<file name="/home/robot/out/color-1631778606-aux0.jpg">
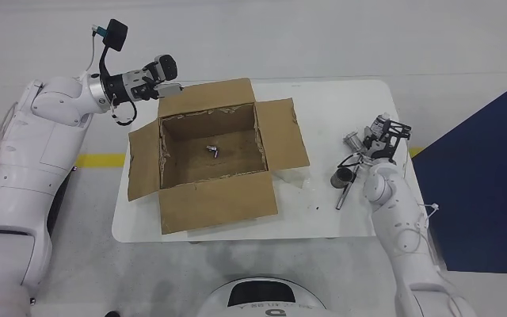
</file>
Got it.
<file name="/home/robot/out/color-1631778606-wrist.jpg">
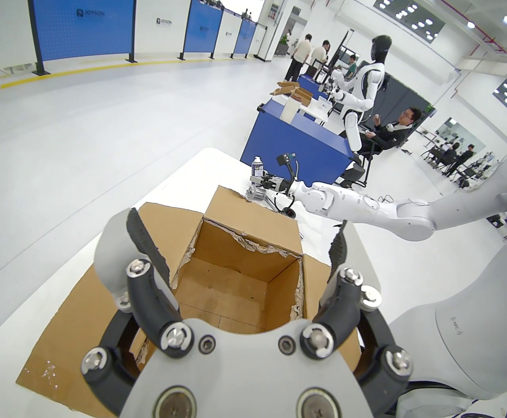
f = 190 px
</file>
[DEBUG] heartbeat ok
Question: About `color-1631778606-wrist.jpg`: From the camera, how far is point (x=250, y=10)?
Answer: 4.8 m

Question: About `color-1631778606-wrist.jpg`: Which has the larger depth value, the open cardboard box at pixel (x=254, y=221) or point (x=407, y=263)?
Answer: point (x=407, y=263)

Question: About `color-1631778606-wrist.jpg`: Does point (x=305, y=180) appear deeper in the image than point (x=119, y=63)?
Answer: no

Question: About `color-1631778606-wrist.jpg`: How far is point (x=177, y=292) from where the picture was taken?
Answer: 0.4 m

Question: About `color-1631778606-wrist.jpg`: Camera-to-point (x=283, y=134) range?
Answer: 1.1 m

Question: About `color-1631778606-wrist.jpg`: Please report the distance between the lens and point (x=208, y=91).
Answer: 3.1 m

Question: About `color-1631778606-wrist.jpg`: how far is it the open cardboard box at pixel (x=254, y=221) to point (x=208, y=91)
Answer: 3.5 m

